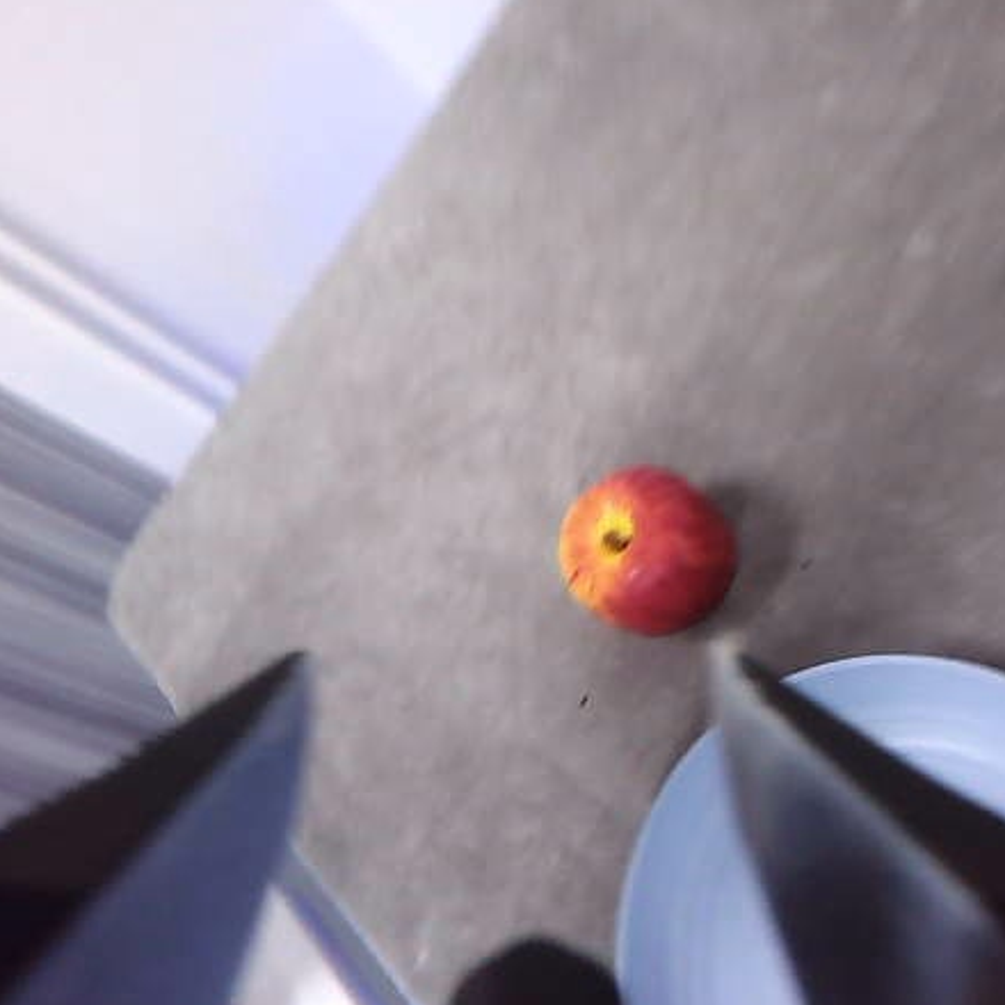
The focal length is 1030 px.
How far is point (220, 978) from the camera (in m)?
0.100
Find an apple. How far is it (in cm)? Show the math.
Position in the image: (649, 551)
Opposite edges: (585, 492), (706, 613)
Span in pixels = √((706 - 585)² + (613 - 492)²) = 171 px
True span ≈ 7.4 cm
Depth = focal length × true span / span in pixels = 1030 × 7.4 / 171 = 44.6 cm
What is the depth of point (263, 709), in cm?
10.9
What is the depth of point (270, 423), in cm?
80.9
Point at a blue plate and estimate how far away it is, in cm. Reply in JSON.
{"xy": [700, 951], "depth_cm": 40.2}
